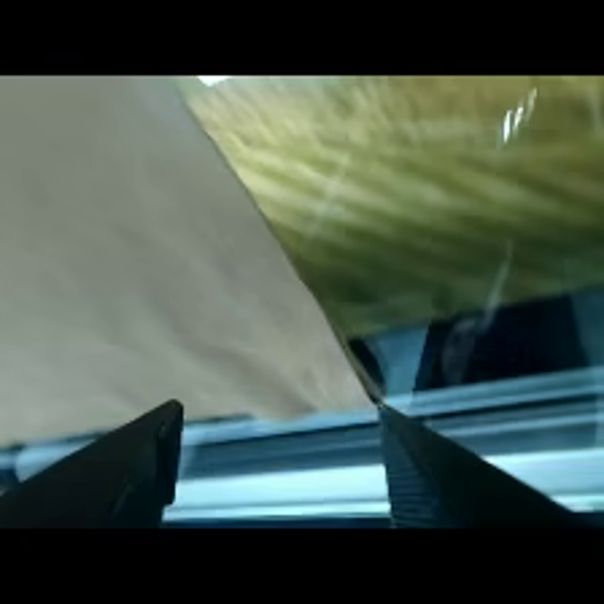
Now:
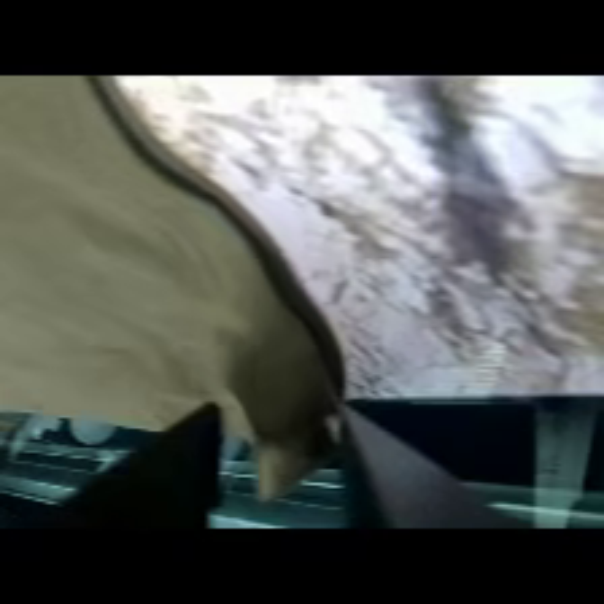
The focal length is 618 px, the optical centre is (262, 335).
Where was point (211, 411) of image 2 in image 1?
on the gripper
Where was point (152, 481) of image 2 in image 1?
on the gripper
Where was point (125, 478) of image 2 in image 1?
on the gripper
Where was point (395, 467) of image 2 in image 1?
on the gripper
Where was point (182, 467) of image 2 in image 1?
on the gripper
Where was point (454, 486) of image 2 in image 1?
on the gripper
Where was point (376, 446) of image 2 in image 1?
on the gripper
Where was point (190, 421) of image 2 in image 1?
on the gripper
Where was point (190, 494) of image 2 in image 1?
on the gripper
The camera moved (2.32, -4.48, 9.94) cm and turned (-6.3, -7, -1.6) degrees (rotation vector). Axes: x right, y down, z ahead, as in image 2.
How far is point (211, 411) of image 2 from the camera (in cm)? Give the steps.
In image 1: it moves with the camera, so can't triangulate
Depth ~ 15.7 cm
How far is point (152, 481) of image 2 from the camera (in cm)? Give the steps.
In image 1: it moves with the camera, so can't triangulate
Depth ~ 11.4 cm
